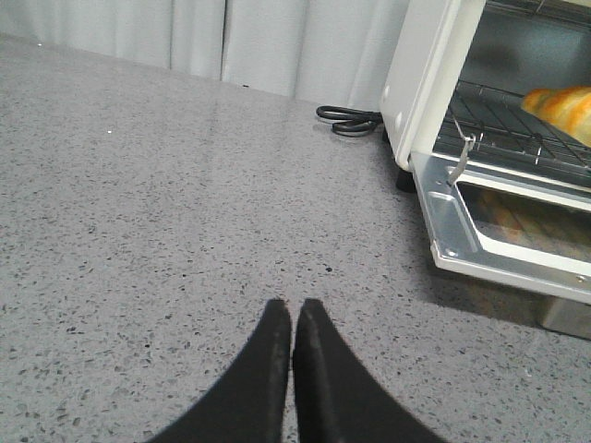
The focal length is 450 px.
> Q: in the gripper frame, how should the end effector translate to align with the bread seen at (565, 108)?
A) 22.9 cm to the right / 1.1 cm up
B) 22.9 cm to the left / 1.1 cm up
A
> Please tell me the depth of the bread seen at (565, 108) as seen from the camera.
A) 38.3 cm
B) 91.0 cm
C) 24.8 cm
D) 59.0 cm
A
